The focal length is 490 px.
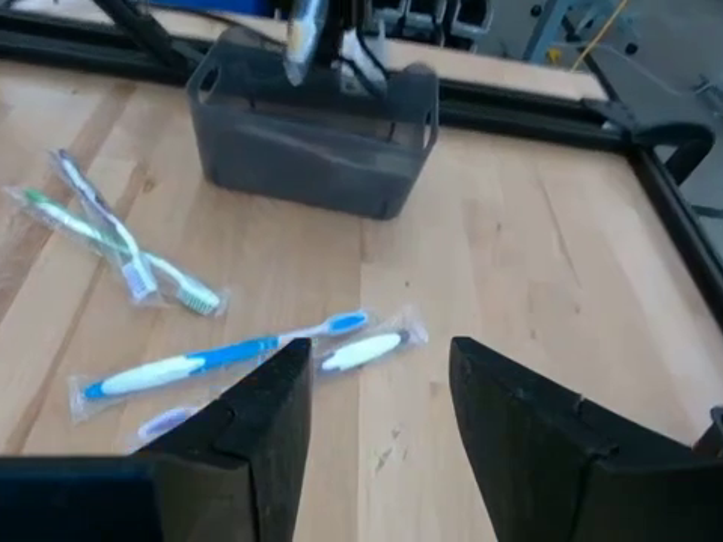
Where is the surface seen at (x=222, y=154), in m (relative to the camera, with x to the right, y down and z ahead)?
(-0.112, -0.094, 0.383)

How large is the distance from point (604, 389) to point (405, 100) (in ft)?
0.954

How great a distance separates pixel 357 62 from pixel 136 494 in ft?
1.604

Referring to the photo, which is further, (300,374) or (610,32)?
(610,32)

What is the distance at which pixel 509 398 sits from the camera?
3.02 inches

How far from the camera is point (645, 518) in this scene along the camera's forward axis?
50 millimetres

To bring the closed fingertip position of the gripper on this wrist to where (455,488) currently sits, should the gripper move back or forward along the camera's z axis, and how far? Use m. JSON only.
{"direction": "forward", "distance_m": 0.176}

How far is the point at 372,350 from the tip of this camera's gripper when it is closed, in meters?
0.226

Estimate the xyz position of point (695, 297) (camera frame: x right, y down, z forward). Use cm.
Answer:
(28.7, 2.3, 43.3)

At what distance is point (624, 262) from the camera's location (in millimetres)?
445

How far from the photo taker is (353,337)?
0.335m

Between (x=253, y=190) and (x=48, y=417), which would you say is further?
(x=253, y=190)

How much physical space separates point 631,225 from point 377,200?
0.853 ft

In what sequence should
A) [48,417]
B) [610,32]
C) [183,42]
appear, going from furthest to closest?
1. [610,32]
2. [183,42]
3. [48,417]

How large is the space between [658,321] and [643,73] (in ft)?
9.840

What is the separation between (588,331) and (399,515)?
211 mm

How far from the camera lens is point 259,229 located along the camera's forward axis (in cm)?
38.9

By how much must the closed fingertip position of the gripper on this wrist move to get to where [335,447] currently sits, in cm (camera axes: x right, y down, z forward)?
(-2.0, 8.6, 17.8)

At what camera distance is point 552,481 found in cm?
6.6

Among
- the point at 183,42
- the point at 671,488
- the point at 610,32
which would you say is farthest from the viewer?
the point at 610,32

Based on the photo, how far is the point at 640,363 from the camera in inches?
14.72

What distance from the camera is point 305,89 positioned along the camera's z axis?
481 millimetres

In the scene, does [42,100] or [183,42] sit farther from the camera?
[183,42]

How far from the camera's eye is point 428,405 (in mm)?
317

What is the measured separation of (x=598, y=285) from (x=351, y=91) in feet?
0.948

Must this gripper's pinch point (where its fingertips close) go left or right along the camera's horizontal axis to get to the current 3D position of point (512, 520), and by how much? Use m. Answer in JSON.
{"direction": "right", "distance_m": 0.020}

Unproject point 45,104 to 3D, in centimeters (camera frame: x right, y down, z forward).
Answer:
(-29.9, -15.8, 43.9)
